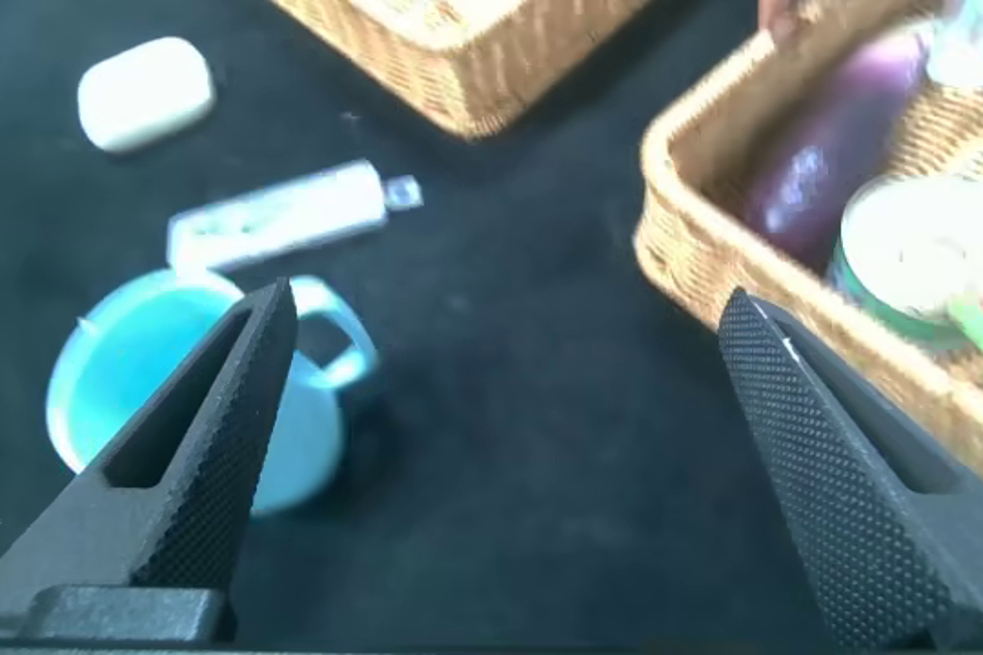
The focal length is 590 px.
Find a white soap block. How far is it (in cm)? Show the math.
Pixel: (146, 90)
Opposite edges: (81, 121), (208, 66)
Span in the image = √((208 − 81)² + (121 − 66)²) = 138 px
Physical span ≈ 9.1 cm
Depth = focal length × physical span / span in the image = 590 × 9.1 / 138 = 38.9 cm
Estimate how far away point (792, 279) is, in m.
0.20
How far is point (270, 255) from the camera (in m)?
0.34
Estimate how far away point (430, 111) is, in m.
0.35
